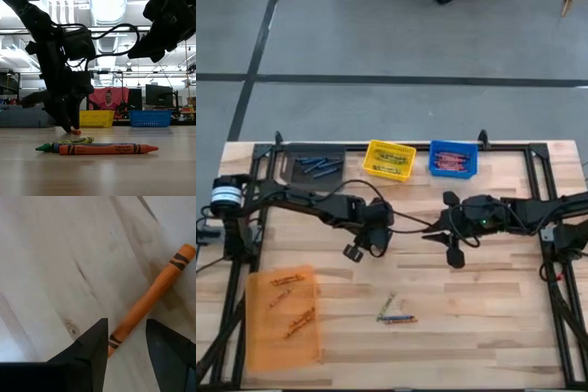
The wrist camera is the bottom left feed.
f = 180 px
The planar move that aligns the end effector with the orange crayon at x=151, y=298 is 1.2 centimeters right and 2.0 centimeters up.
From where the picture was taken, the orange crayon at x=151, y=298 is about 10.1 centimeters away.
